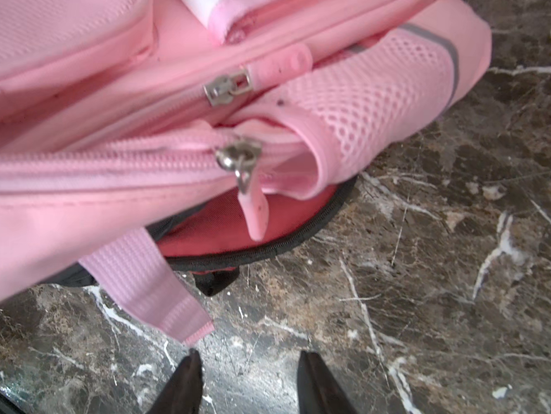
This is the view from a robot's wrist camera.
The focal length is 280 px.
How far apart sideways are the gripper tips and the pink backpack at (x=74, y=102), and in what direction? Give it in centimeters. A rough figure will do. left: 7
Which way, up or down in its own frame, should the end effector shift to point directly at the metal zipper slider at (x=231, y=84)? up
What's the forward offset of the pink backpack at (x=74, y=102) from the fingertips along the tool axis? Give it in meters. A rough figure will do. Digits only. 0.05
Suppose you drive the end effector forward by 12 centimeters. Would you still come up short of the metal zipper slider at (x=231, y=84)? No.
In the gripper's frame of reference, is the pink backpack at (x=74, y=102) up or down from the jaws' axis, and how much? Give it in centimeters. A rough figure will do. up: 7
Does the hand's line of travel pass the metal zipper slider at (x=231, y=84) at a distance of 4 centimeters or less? No.
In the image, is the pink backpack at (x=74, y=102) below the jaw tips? No.
